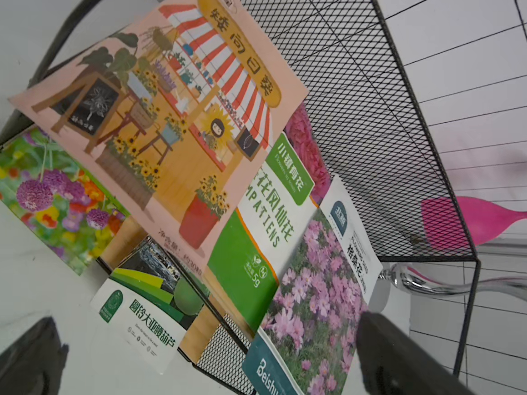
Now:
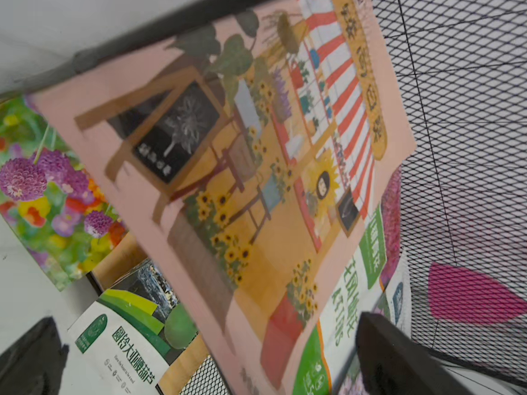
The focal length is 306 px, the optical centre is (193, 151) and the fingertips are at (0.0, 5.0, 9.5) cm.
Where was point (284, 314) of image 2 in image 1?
[199, 209]
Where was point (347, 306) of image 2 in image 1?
[274, 215]
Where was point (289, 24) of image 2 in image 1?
[162, 33]
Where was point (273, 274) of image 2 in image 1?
[182, 183]
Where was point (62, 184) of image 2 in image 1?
[64, 194]
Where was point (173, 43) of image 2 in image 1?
[81, 61]
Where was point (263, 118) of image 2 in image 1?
[152, 91]
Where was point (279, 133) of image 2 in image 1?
[168, 98]
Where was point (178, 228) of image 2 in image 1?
[105, 158]
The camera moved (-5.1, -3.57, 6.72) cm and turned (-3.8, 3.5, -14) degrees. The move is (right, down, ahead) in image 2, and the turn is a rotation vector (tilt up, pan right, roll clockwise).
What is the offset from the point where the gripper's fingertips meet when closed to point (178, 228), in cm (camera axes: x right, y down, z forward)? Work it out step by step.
Match in image 1: (105, 158)
Lens distortion: small
Corrected for the turn = (105, 158) rotated by (3.8, -3.5, 14) degrees = (88, 114)
Shift in y = 114 - 228 = -114 px
Pixels from centre = 114 - 151 = -37 px
Depth = (focal length × move down - pixels from centre × move ahead) / shift = (306 × (-3.57) - (-37) × 6.72) / (-114) = (-1092.42 - (-248.64)) / (-114) = -843.78 / (-114) = 7.4 cm
Right of the camera ≈ -0.3 cm
Down from the camera ≈ 1.7 cm
Offset = (right, down, depth) - fingertips = (-0.3, 1.7, 7.4) - (0.0, 5.0, 9.5) = (-0.3, -3.3, -2.1) cm
Would the fingertips close on that exact spot? no
